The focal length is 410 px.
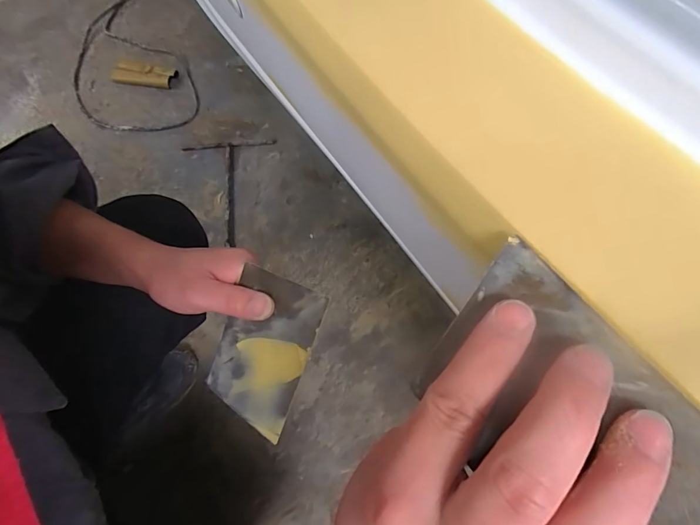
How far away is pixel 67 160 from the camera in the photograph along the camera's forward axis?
0.381 meters

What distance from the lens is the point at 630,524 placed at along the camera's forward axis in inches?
4.67

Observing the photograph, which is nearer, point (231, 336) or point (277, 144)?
point (231, 336)

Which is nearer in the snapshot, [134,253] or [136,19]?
[134,253]

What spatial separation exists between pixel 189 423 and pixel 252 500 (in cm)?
15.8

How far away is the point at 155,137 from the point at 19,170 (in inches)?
25.09

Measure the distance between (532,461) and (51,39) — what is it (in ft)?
4.758

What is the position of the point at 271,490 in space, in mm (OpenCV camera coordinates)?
(-123, 358, 639)

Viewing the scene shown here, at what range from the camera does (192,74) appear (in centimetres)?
103.4

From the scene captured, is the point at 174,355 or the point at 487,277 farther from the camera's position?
the point at 174,355

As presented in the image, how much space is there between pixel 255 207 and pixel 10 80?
730mm

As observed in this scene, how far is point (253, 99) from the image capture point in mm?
987

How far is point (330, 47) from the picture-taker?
0.211m

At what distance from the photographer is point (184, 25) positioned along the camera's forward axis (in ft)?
3.514

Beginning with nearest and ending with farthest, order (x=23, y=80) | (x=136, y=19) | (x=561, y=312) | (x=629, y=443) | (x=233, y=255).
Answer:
(x=629, y=443) < (x=561, y=312) < (x=233, y=255) < (x=23, y=80) < (x=136, y=19)

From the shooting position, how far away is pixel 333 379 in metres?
0.714

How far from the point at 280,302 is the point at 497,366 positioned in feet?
0.662

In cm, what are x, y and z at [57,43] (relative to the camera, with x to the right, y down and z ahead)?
(-78.1, -58.3, 108.3)

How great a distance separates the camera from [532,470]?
12.0 cm

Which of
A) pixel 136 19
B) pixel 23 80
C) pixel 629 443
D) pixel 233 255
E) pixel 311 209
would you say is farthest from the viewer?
pixel 136 19

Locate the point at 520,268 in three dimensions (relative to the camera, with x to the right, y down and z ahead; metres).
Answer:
(0.067, 0.002, 0.160)

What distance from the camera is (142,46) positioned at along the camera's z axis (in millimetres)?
1047

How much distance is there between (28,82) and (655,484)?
53.55 inches
